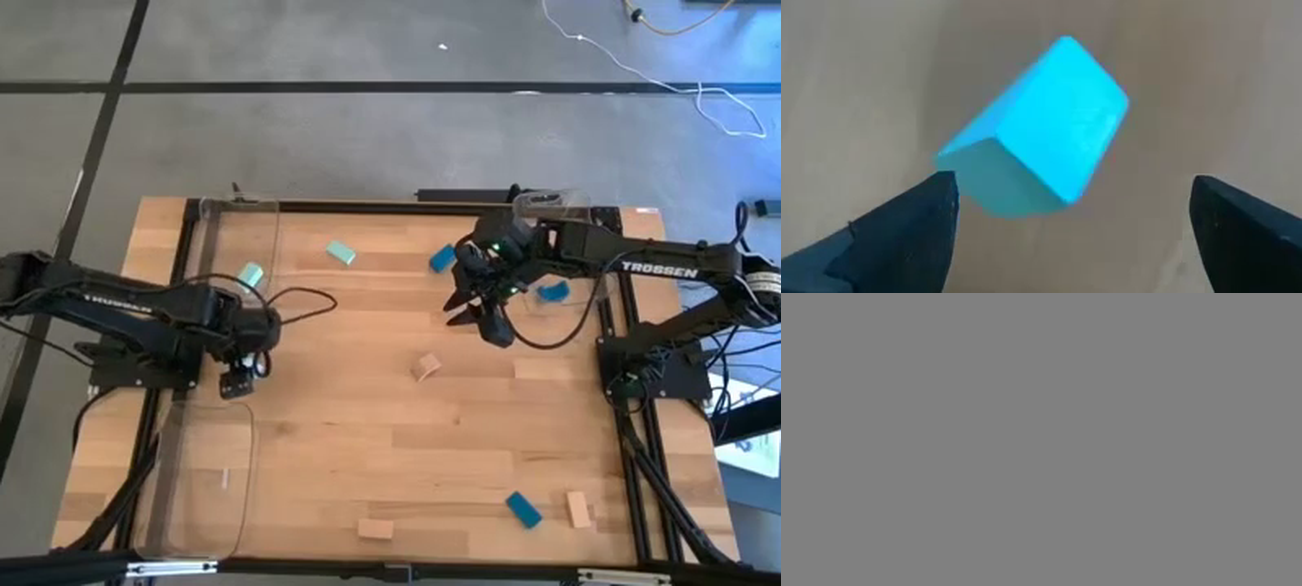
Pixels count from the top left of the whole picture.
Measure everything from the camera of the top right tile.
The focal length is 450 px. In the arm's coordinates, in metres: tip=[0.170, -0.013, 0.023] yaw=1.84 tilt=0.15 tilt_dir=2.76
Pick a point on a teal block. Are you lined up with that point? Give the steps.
Teal block: pixel (1034, 134)
Spot straight below the gripper: (1069, 189)
Gap right in the image ≈ -0.009 m
Gap up in the image ≈ 0.014 m
Image right, in the arm's axes = (cos(yaw), sin(yaw)) = (cos(1.84), sin(1.84)) = (-0.266, 0.964)
Image up, in the arm's axes = (-sin(yaw), cos(yaw)) = (-0.964, -0.266)
Move = gap right × image right + gap up × image up = -0.009 × (-0.266, 0.964) + 0.014 × (-0.964, -0.266) = (-0.011, -0.012) m
Target = tip + move = (0.170, -0.013) + (-0.011, -0.012) = (0.159, -0.025) m
Distance to move = √((-0.011)² + (-0.012)²) = 0.016 m
Lined up (within 0.02 m)? 0.016 < 0.02, so yes
